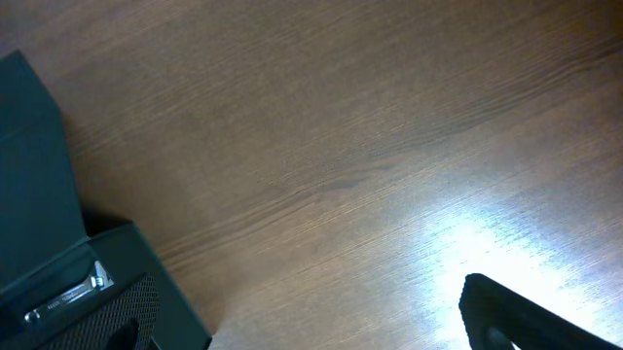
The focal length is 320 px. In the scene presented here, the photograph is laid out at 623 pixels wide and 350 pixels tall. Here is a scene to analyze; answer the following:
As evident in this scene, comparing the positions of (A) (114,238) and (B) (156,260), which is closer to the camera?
(A) (114,238)

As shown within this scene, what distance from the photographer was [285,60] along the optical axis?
377 mm

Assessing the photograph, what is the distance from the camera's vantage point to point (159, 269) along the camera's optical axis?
15.15 inches

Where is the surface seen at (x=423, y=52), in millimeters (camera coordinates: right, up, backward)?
(138, 146, -377)

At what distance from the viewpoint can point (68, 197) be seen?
0.329 m

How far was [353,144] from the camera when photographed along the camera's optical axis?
38.5 cm

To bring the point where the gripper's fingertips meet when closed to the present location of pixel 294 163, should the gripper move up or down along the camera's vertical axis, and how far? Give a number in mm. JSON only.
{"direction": "up", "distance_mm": 47}

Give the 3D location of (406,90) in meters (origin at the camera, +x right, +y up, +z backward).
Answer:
(0.118, 0.100, -0.380)

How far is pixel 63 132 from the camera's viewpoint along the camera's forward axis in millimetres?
364

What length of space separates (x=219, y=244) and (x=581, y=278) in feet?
1.517

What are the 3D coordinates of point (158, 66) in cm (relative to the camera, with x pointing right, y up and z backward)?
(-18.0, 12.9, -37.6)

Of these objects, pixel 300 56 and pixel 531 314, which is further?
pixel 300 56

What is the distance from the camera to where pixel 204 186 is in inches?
15.25

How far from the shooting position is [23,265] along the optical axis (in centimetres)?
31.1

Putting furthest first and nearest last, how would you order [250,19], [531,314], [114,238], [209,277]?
[209,277] → [250,19] → [114,238] → [531,314]

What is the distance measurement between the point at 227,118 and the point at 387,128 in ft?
0.639

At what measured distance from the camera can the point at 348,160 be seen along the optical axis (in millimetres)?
386

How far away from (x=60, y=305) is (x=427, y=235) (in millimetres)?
472

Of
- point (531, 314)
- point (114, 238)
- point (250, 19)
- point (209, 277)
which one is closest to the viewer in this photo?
point (531, 314)

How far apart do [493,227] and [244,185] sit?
1.032ft

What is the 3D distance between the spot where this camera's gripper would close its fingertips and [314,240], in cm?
30.3

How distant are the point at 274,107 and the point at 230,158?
83mm

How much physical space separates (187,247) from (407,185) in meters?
0.284

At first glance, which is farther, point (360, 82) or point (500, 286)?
point (360, 82)

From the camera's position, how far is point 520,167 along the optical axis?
0.388 m

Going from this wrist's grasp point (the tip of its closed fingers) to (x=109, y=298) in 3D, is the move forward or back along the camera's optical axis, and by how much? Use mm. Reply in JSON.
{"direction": "back", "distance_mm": 21}

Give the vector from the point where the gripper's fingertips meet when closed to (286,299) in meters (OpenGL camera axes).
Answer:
(-0.028, -0.125, -0.305)
